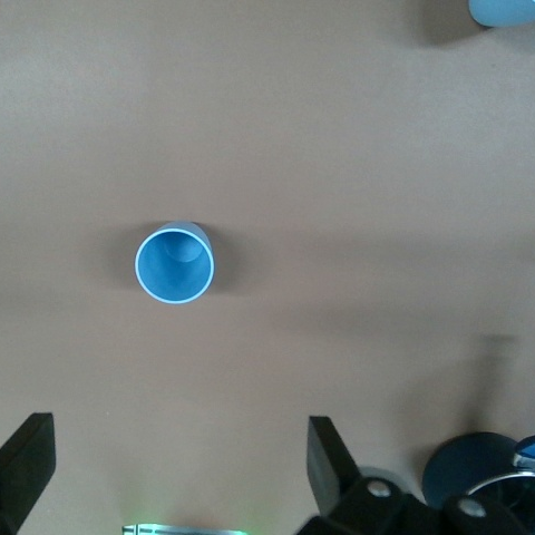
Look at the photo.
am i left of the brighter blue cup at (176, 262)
No.

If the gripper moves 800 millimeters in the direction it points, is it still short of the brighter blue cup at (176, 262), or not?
No.

